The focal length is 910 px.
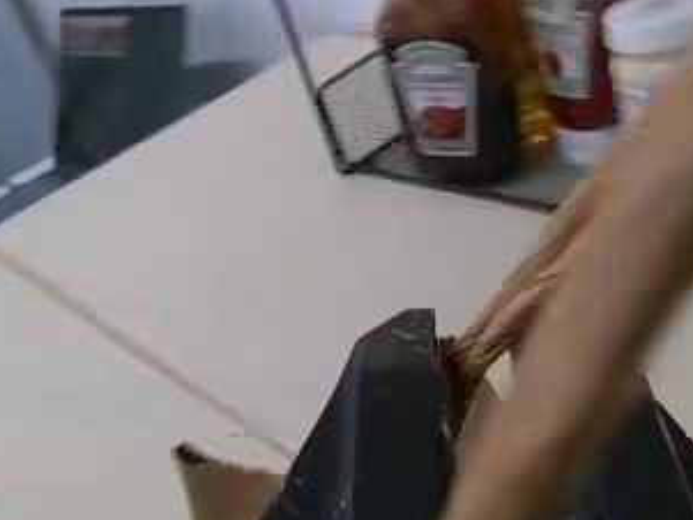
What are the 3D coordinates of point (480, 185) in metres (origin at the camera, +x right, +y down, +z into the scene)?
(0.084, -0.047, 0.566)

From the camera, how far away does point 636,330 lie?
0.232 ft

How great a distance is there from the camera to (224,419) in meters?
0.453

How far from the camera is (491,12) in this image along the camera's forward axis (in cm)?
52.5

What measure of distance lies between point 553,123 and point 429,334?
495 millimetres

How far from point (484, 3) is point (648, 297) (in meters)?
0.480

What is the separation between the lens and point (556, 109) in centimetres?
54.3

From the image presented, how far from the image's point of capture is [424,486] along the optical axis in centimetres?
7.2

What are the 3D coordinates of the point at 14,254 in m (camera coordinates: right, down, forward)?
(-0.261, -0.005, 0.724)

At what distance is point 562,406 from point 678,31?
0.419 metres

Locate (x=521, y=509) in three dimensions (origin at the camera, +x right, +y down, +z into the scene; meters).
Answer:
(0.013, 0.019, 0.067)

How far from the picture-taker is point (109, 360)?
0.537m

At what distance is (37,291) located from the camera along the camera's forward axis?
2.142 ft

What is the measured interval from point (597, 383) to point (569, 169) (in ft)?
1.638

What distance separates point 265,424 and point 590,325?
0.379 meters

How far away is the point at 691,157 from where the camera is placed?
0.071m

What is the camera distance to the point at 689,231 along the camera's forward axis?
71mm
